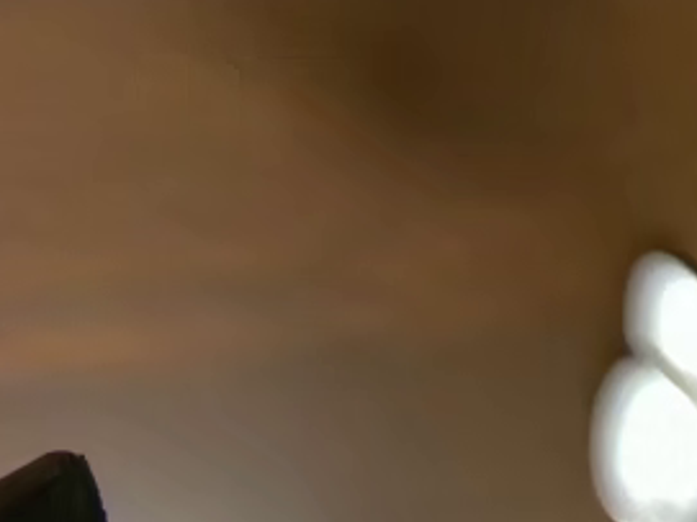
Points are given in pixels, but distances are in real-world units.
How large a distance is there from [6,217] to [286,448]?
116mm

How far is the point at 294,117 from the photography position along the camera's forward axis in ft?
0.94

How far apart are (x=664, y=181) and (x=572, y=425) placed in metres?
0.09

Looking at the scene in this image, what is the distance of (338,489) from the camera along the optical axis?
279 millimetres

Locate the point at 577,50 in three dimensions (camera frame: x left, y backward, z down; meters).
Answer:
(-0.083, -0.291, -0.076)

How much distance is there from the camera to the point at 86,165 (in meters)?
0.28

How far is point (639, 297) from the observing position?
0.29m

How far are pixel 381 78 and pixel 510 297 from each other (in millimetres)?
88

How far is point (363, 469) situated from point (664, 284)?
123 mm

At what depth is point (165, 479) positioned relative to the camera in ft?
0.91

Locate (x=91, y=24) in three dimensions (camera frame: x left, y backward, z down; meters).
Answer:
(0.084, -0.284, -0.079)

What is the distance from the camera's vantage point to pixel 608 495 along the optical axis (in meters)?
0.28

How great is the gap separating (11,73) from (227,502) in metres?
0.15

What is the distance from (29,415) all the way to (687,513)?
0.22 meters

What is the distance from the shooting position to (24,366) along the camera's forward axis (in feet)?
0.91

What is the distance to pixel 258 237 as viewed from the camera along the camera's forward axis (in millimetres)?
282

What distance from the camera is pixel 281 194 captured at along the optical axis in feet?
0.93

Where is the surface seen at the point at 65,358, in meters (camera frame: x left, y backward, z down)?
(0.088, -0.278, 0.030)
